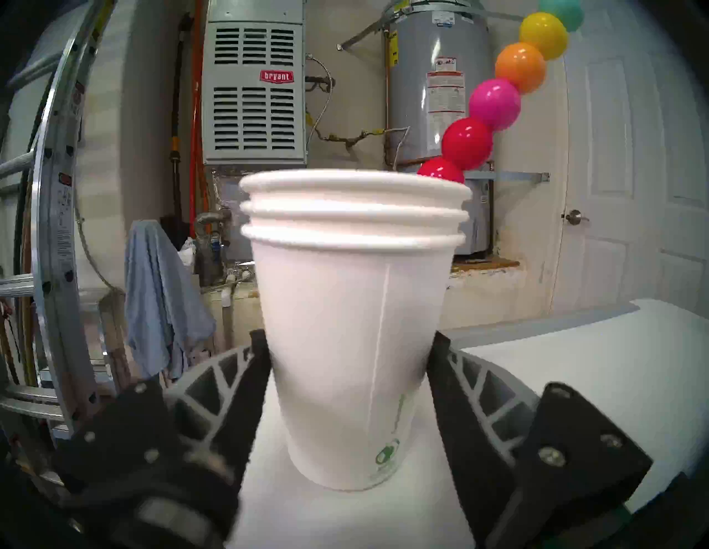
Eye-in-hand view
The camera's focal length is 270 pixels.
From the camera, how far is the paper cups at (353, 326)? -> It's roughly 7.1 centimetres from the lens.
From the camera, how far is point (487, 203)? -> It's roughly 138.3 centimetres from the lens.
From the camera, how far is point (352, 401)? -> It's roughly 8.1 centimetres from the lens.
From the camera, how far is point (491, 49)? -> It's roughly 136.2 centimetres from the lens.
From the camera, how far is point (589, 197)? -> It's roughly 105.5 centimetres from the lens.
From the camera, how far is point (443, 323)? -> It's roughly 131.8 centimetres from the lens.
